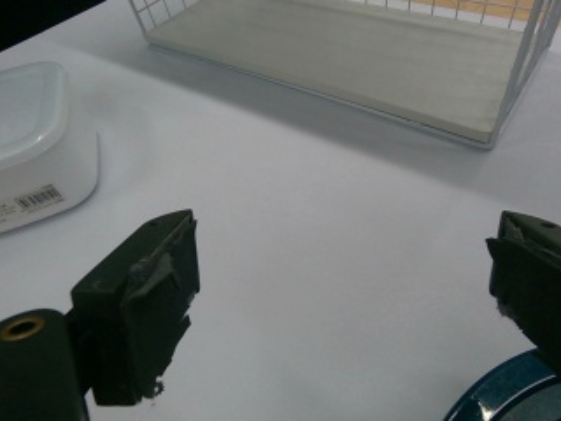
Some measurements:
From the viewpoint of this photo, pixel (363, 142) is 29.6 cm away.
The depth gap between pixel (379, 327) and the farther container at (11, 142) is 5.1 cm.
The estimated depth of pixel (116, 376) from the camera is 6.8 cm.
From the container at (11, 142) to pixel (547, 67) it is 41.8 cm.
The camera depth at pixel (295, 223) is 25.7 cm.
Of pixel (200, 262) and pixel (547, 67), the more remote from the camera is pixel (547, 67).
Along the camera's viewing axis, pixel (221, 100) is 36.2 cm out.
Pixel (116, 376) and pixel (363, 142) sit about 26.0 cm from each other.
